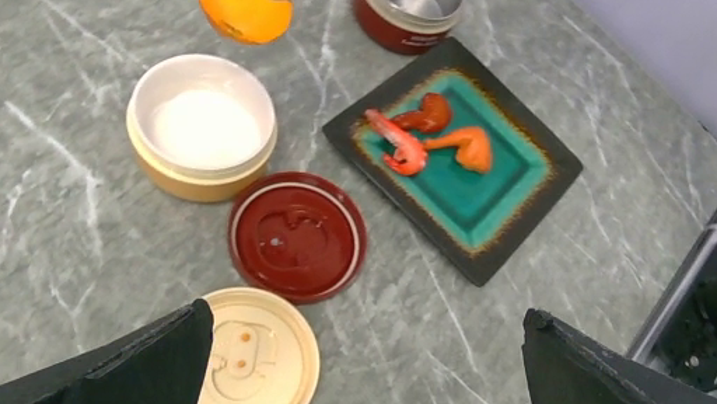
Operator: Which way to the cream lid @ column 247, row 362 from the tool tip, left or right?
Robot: left
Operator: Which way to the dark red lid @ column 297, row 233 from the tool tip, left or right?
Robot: left
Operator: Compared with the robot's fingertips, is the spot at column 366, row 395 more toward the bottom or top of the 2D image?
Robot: bottom
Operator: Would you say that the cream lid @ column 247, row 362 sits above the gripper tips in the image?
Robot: no
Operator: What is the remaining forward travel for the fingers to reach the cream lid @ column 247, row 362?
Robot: about 0.120 m
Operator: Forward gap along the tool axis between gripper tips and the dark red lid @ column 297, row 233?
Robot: about 0.233 m
